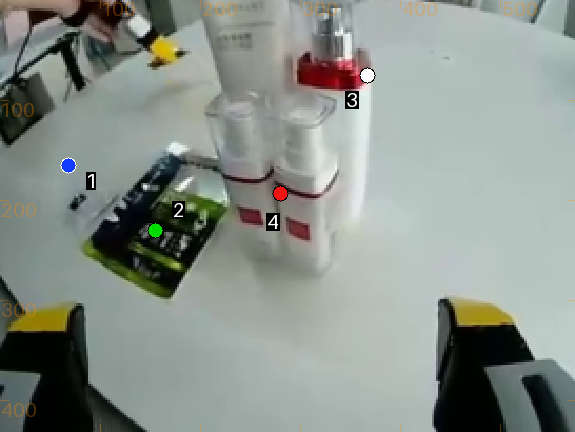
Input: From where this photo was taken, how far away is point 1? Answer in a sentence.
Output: The depth at point 1 is 13.5 inches.
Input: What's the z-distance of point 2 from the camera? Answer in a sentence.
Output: In this image, the depth of point 2 is roughly 9.9 inches.
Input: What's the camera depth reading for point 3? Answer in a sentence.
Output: The camera is separated from point 3 by 6.0 inches.
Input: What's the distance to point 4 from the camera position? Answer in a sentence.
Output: Point 4 lies at roughly 6.6 inches from the camera.
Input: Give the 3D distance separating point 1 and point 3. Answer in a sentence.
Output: As the crow flies, point 1 to point 3 is 15.3 inches.
